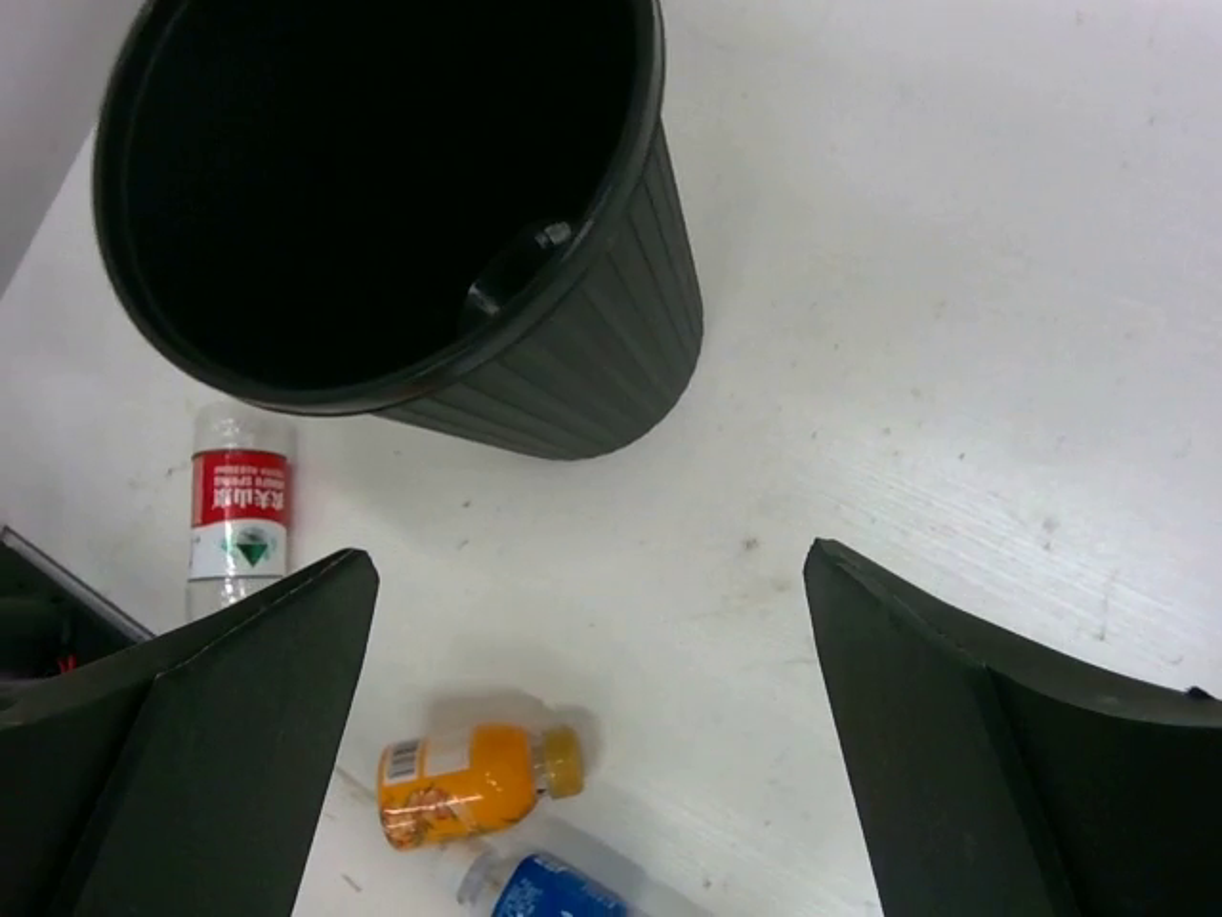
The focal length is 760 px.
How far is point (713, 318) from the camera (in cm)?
50.9
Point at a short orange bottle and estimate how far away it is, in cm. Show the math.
Location: (472, 782)
Opposite edges: (379, 802), (580, 757)
Size in pixels = √((580 − 379)² + (802 − 757)²) = 206 px
Actual size ≈ 11.8 cm
Distance = focal length × actual size / size in pixels = 760 × 11.8 / 206 = 43.5 cm
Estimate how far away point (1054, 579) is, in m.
0.428
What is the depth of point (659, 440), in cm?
50.4
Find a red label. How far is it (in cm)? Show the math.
Location: (239, 482)
Opposite edges: (241, 451), (241, 518)
Size in pixels = 518 − 451 = 67 px
Actual size ≈ 4.8 cm
Distance = focal length × actual size / size in pixels = 760 × 4.8 / 67 = 54.4 cm
